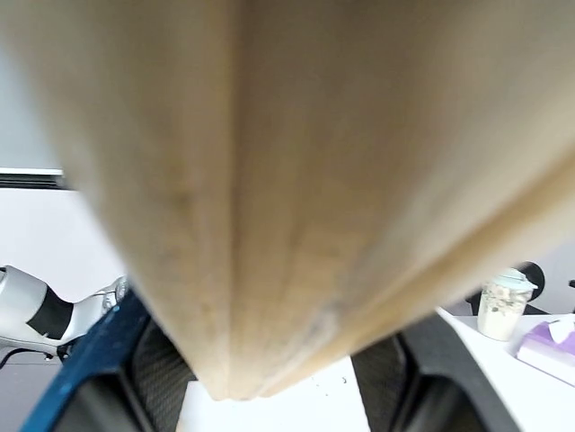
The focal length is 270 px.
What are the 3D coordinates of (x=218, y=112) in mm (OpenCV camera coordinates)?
(-15, -28, 65)

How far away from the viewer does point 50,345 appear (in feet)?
1.089

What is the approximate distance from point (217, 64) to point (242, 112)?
0.043ft

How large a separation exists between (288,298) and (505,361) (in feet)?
2.227

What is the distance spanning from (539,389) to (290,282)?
644mm

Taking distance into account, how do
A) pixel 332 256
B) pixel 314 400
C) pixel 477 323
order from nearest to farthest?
pixel 332 256
pixel 314 400
pixel 477 323

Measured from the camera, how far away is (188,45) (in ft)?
0.218

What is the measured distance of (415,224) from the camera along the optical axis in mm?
63

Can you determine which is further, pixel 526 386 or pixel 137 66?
pixel 526 386

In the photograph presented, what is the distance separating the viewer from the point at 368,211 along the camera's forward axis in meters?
0.062

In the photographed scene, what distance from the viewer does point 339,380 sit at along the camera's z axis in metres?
0.459

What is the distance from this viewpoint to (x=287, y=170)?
0.205 ft

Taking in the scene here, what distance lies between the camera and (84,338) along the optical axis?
61 mm

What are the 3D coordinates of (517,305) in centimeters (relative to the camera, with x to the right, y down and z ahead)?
(49.5, 15.6, 57.3)

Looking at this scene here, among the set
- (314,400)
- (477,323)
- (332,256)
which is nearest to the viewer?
(332,256)

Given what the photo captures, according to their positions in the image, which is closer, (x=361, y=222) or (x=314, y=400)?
(x=361, y=222)

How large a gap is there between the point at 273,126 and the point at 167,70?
0.098 ft

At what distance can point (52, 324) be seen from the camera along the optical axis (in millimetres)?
329

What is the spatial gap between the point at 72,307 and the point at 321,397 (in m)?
0.376

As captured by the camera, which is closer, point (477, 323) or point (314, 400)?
point (314, 400)

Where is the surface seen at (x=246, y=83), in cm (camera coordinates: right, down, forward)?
(-0.9, -3.5, 6.5)

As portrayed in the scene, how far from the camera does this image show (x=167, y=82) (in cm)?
6.7

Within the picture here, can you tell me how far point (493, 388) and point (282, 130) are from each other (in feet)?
0.226
